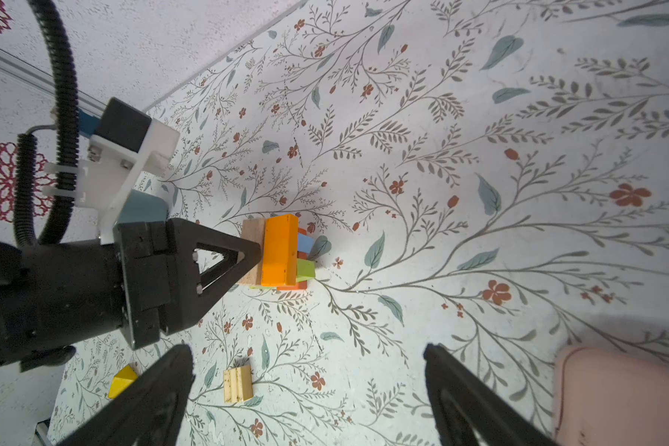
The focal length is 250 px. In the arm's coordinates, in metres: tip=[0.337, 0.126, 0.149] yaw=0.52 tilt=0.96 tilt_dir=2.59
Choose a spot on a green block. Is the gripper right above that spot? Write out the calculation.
Green block: at (305, 266)
Where the gripper would land: (403, 333)
Offset right in the picture ≈ -0.072 m
Offset up in the picture ≈ 0.053 m
Picture right, in the arm's axes = (cos(yaw), sin(yaw)) = (cos(0.52), sin(0.52)) = (0.868, 0.497)
Picture up, in the arm's axes = (-sin(yaw), cos(yaw)) = (-0.497, 0.868)
Move = offset right × picture right + offset up × picture up = -0.072 × (0.868, 0.497) + 0.053 × (-0.497, 0.868) = (-0.089, 0.010) m
Target = tip + move = (0.337, 0.126) + (-0.089, 0.010) = (0.248, 0.136) m
Length of the move = √((-0.089)² + 0.010²) = 0.090 m
Lined up (within 0.02 m)? 0.090 ≥ 0.02, so no
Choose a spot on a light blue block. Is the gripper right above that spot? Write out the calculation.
Light blue block: at (305, 243)
Where the gripper would land: (403, 333)
Offset right in the picture ≈ -0.075 m
Offset up in the picture ≈ 0.075 m
Picture right, in the arm's axes = (cos(yaw), sin(yaw)) = (cos(0.52), sin(0.52)) = (0.868, 0.497)
Picture up, in the arm's axes = (-sin(yaw), cos(yaw)) = (-0.497, 0.868)
Move = offset right × picture right + offset up × picture up = -0.075 × (0.868, 0.497) + 0.075 × (-0.497, 0.868) = (-0.102, 0.028) m
Target = tip + move = (0.337, 0.126) + (-0.102, 0.028) = (0.235, 0.154) m
Length of the move = √((-0.102)² + 0.028²) = 0.106 m
Lined up (within 0.02 m)? 0.106 ≥ 0.02, so no
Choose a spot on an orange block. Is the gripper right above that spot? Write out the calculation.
Orange block: at (282, 225)
Where the gripper would land: (403, 333)
Offset right in the picture ≈ -0.077 m
Offset up in the picture ≈ 0.083 m
Picture right, in the arm's axes = (cos(yaw), sin(yaw)) = (cos(0.52), sin(0.52)) = (0.868, 0.497)
Picture up, in the arm's axes = (-sin(yaw), cos(yaw)) = (-0.497, 0.868)
Move = offset right × picture right + offset up × picture up = -0.077 × (0.868, 0.497) + 0.083 × (-0.497, 0.868) = (-0.108, 0.034) m
Target = tip + move = (0.337, 0.126) + (-0.108, 0.034) = (0.229, 0.160) m
Length of the move = √((-0.108)² + 0.034²) = 0.113 m
Lined up (within 0.02 m)? 0.113 ≥ 0.02, so no
